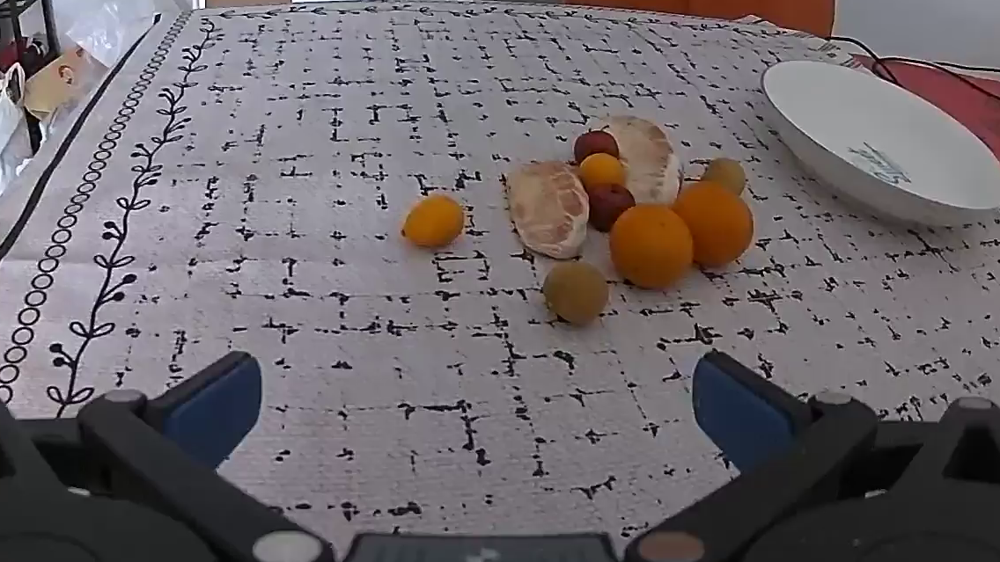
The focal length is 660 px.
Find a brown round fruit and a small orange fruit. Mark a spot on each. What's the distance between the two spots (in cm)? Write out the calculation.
Brown round fruit: pixel (577, 292), depth: about 27.0 cm
Small orange fruit: pixel (650, 244), depth: about 28.7 cm
Difference in the image plane: about 4.1 cm
Depth difference = 28.7 - 27.0 = 1.7 cm
Total distance = sqrt(difference in the image plane^2 + depth difference^2) = sqrt(4.1^2 + 1.7^2) = 4.4 cm
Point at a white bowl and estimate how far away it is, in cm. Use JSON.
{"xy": [875, 142], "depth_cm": 45.1}
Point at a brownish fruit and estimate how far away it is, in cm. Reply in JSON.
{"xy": [611, 200], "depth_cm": 32.8}
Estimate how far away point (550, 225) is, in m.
0.31
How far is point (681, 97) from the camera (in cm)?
46.8
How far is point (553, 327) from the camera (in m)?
0.27
